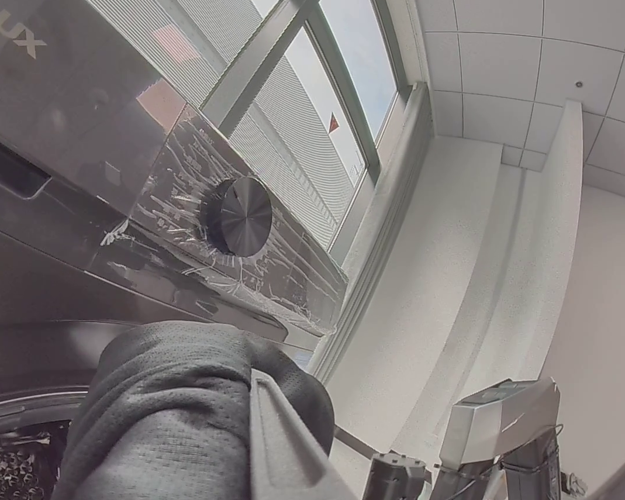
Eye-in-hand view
Q1. Estimate the true distance between the surface at (118,172) and the surface at (407,167). Use a full sentence.
A1. The direct distance between the surface at (118,172) and the surface at (407,167) works out to 8.0 ft.

Q2. Any idea how far the surface at (455,47) is from the surface at (61,348)? Use a full sentence.
A2. A string stretched from the surface at (455,47) to the surface at (61,348) would measure 8.6 ft.

Q3. For this image, determine the depth of the surface at (455,47). Use a full sentence.
A3. The camera is separated from the surface at (455,47) by 6.2 ft.

